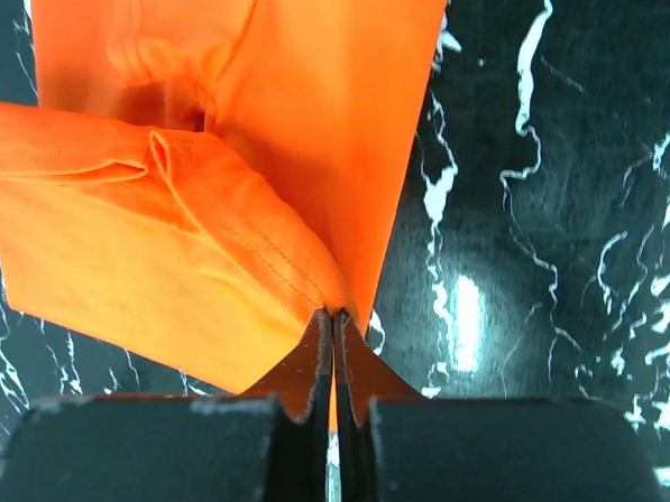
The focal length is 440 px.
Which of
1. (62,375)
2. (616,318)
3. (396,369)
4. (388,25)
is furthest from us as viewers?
(62,375)

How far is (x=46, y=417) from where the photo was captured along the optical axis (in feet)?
0.11

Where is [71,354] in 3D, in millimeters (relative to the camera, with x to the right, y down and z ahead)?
(-202, 80, 333)

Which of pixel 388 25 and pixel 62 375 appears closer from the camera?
pixel 388 25

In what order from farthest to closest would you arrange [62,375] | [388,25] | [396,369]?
[62,375]
[396,369]
[388,25]

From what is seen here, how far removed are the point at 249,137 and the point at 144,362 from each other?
0.19 m

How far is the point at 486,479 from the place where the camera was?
0.098ft

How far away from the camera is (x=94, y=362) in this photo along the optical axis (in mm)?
328

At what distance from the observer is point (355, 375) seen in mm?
88

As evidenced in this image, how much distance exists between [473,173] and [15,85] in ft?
0.91

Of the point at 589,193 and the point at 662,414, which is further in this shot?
the point at 662,414

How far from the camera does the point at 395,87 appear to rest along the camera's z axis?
7.75 inches

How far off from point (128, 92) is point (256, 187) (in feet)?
0.33

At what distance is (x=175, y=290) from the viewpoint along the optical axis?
22.3 cm

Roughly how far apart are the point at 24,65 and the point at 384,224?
23.6 cm

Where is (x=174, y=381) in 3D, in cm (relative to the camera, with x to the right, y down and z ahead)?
(-11.5, 9.4, 31.1)

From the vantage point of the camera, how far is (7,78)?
0.27 m

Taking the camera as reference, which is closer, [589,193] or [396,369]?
[589,193]

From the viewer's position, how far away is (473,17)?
0.628ft

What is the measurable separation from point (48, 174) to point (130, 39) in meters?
0.08

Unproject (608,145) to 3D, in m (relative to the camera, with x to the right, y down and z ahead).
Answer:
(0.120, -0.046, 0.191)

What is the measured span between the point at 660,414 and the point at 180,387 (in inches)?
11.54

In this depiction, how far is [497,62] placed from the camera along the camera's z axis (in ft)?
0.64
